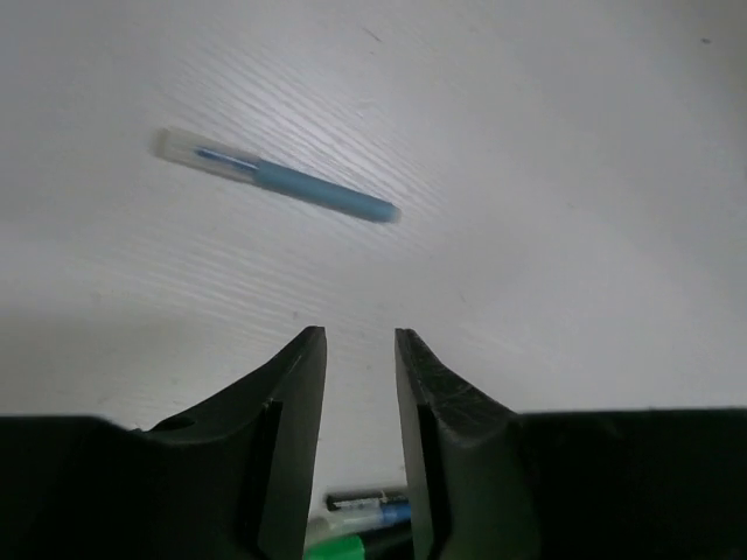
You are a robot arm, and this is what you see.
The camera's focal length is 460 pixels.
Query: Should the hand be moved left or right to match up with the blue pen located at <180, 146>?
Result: left
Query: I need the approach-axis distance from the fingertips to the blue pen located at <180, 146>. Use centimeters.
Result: ~8.7cm
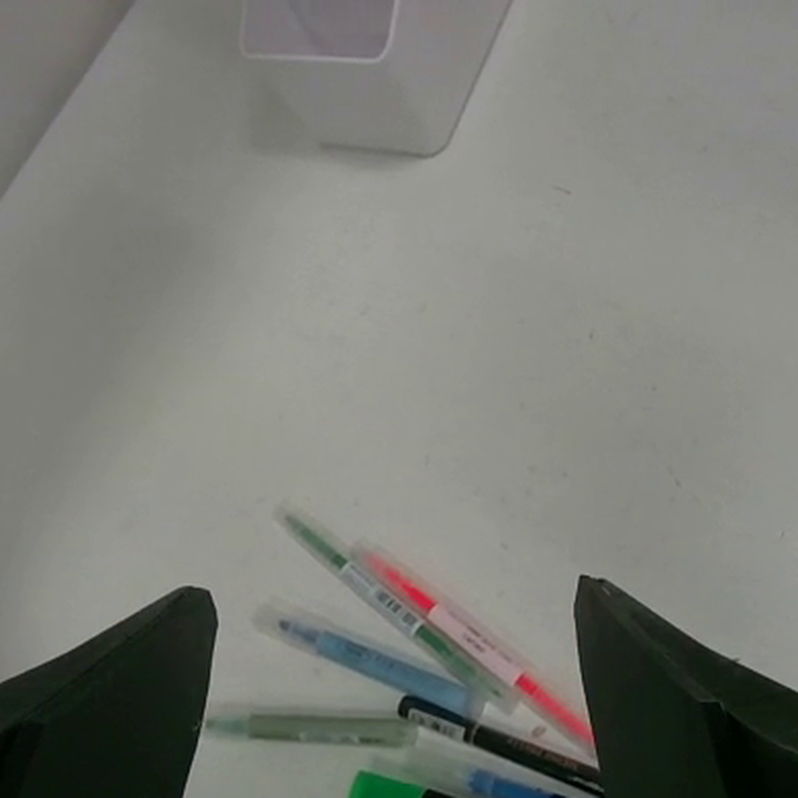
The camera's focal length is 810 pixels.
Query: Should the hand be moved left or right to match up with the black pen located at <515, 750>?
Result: right
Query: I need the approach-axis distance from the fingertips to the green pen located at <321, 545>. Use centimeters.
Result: ~14.9cm
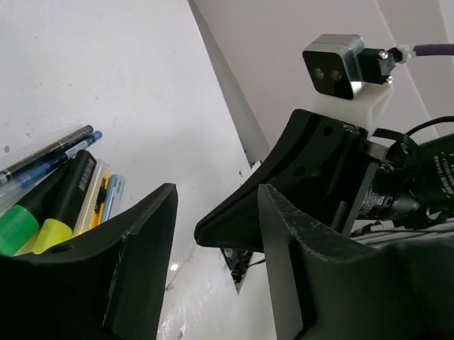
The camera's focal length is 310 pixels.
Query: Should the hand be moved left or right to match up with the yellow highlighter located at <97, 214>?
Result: left
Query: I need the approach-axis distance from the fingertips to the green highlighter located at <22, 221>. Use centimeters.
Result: ~2.3cm
